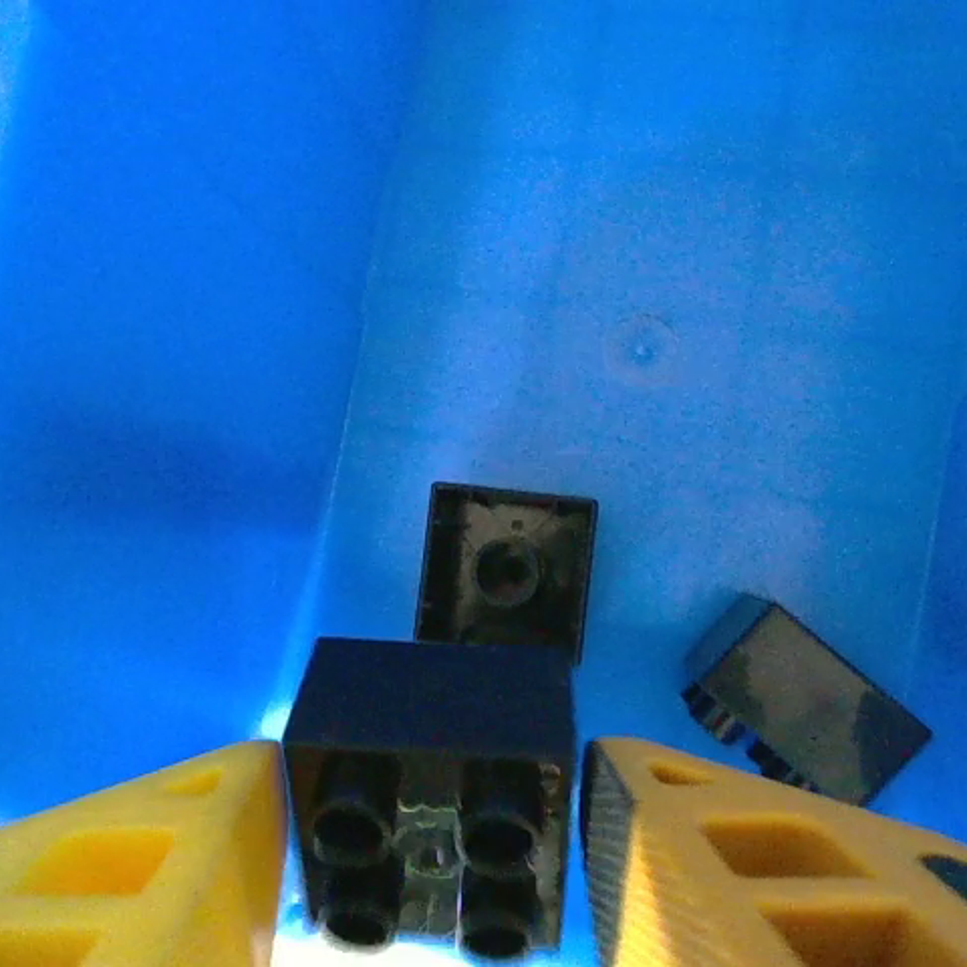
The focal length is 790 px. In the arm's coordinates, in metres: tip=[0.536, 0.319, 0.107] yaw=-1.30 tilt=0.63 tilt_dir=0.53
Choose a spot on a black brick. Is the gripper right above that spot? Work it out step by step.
Black brick: at (432, 726)
Where the gripper would land: (434, 784)
Error right in the picture ~ 0.001 m
Error up in the picture ~ 0.008 m
Picture right, in the arm's axes = (cos(yaw), sin(yaw)) = (cos(-1.30), sin(-1.30)) = (0.267, -0.964)
Picture up, in the arm's axes = (-sin(yaw), cos(yaw)) = (0.964, 0.267)
Move = error right * picture right + error up * picture up = 0.001 * (0.267, -0.964) + 0.008 * (0.964, 0.267) = (0.008, 0.001) m
Goal = tip + move = (0.536, 0.319) + (0.008, 0.001) = (0.544, 0.320) m
Length of the move = sqrt(0.008**2 + 0.001**2) = 0.008 m
Lined up (within 0.02 m)? 0.008 < 0.02, so yes
